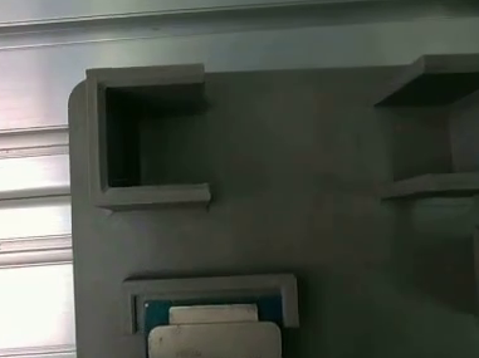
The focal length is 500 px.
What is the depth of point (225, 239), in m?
0.174
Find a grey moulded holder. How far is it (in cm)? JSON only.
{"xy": [462, 114], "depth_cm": 16.6}
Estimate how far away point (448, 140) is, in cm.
17.5
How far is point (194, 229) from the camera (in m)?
0.174
